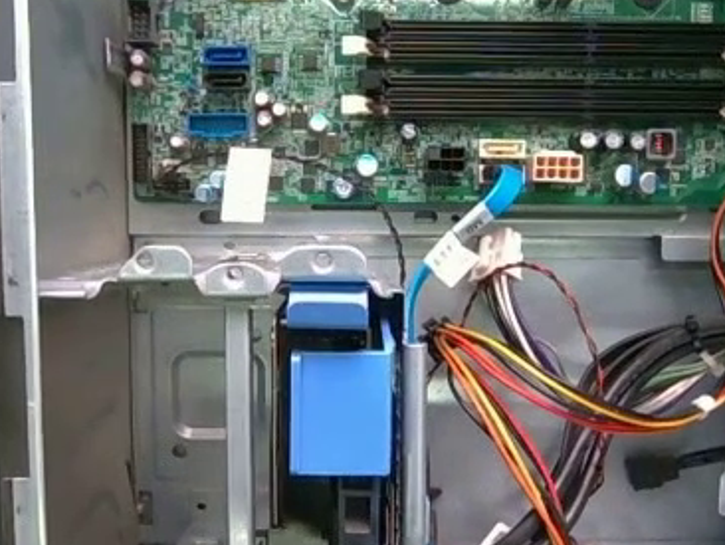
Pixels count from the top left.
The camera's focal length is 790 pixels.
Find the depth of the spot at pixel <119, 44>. 0.287 meters
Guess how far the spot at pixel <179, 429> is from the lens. 0.319 meters
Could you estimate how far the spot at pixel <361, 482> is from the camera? 0.169 meters
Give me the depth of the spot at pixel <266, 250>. 0.311 meters
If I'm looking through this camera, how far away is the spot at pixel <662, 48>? 0.294 meters
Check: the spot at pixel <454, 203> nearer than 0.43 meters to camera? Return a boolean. true
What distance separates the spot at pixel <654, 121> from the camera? 0.299 meters
